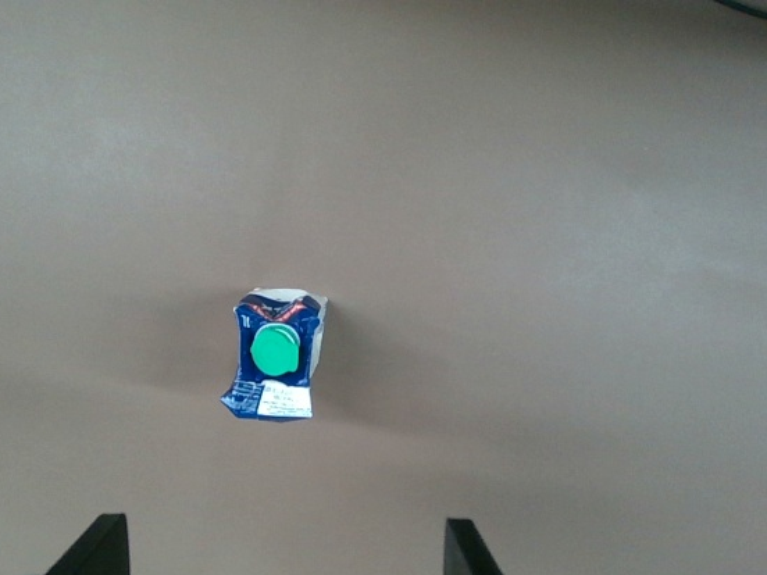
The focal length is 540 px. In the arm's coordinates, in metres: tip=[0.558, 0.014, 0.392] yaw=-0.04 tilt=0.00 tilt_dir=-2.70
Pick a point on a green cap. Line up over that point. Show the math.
Green cap: at (275, 343)
Spot straight below the gripper: (309, 389)
Gap right in the image ≈ -0.021 m
Gap up in the image ≈ 0.031 m
Image right, in the arm's axes = (cos(yaw), sin(yaw)) = (cos(-0.04), sin(-0.04)) = (0.999, -0.040)
Image up, in the arm's axes = (-sin(yaw), cos(yaw)) = (0.040, 0.999)
Move = gap right * image right + gap up * image up = -0.021 * (0.999, -0.040) + 0.031 * (0.040, 0.999) = (-0.020, 0.032) m
Goal = tip + move = (0.558, 0.014) + (-0.020, 0.032) = (0.538, 0.046) m
Distance to move = sqrt((-0.020)^2 + 0.032^2) = 0.038 m
Lined up already (within 0.02 m)? 0.038 >= 0.02, so no
